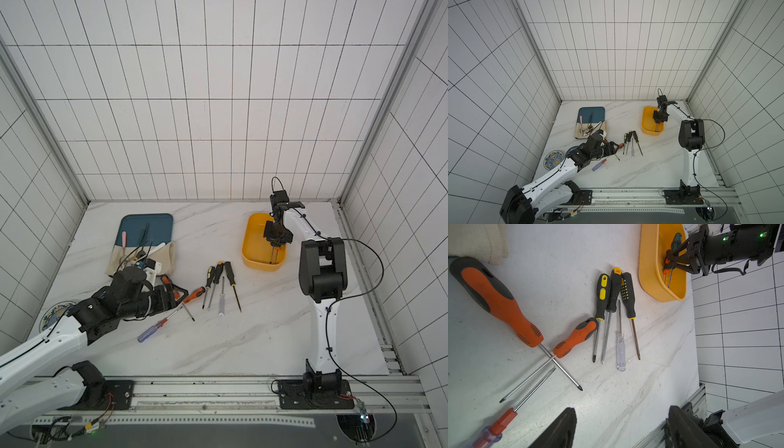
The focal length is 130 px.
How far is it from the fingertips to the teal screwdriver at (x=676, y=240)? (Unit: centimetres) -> About 39.9 centimetres
